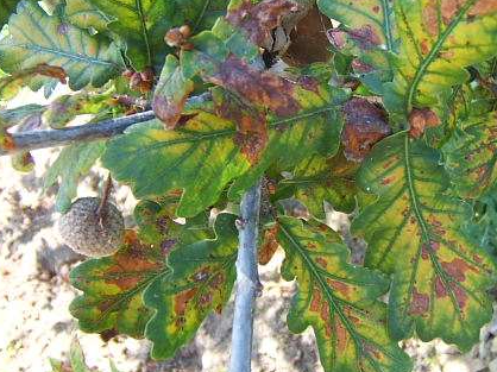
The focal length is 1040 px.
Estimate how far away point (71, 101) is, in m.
0.260
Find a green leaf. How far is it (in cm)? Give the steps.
Location: (423, 244)
Edge pixels: (385, 139), (461, 348)
Span in the image = √((461 − 385)² + (348 − 139)²) = 222 px
True span ≈ 5.7 cm
Depth = focal length × true span ÷ span in the image = 1040 × 5.7 ÷ 222 = 26.7 cm
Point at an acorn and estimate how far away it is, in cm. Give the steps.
Location: (93, 227)
Edge pixels: (61, 218), (124, 238)
Span in the image = √((124 − 61)² + (238 − 218)²) = 66 px
True span ≈ 1.9 cm
Depth = focal length × true span ÷ span in the image = 1040 × 1.9 ÷ 66 = 29.9 cm
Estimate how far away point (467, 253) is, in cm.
26.7
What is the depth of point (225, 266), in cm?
28.3
